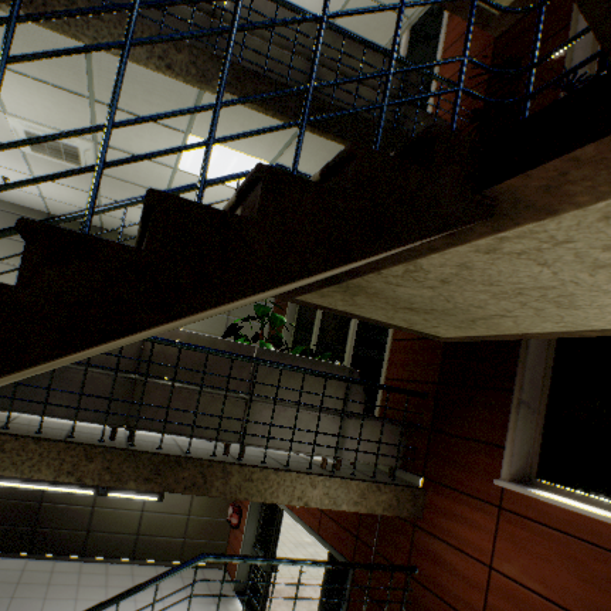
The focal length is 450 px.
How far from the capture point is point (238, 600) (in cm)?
824

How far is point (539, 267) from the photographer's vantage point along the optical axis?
2.34 metres

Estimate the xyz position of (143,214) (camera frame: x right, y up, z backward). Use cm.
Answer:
(-50, 27, -138)

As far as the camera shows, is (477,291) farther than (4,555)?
No

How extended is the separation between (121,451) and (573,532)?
3434mm

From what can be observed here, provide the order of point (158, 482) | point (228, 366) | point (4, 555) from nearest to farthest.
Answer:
point (158, 482), point (228, 366), point (4, 555)

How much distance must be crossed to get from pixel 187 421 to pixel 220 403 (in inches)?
13.8

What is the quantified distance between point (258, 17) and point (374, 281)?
330 centimetres

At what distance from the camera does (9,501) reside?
7988 millimetres

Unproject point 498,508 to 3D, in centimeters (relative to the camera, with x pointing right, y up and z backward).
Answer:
(161, -173, -383)

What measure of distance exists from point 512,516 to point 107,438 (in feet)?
11.5

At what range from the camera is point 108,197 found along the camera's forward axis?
7.50 metres

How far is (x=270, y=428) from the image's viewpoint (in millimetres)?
4284

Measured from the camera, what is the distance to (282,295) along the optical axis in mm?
4075

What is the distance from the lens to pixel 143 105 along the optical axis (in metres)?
4.73

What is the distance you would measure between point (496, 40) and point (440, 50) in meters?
1.18

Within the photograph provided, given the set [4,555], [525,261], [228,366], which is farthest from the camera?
[4,555]

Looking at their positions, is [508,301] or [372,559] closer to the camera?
[508,301]

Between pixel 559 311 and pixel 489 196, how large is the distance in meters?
1.68

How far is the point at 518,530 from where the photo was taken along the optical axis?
3.61 metres

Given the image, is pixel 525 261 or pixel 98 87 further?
pixel 98 87

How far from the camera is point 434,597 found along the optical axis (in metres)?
4.14

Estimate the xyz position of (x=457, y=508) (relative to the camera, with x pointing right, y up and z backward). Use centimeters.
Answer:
(140, -192, -421)
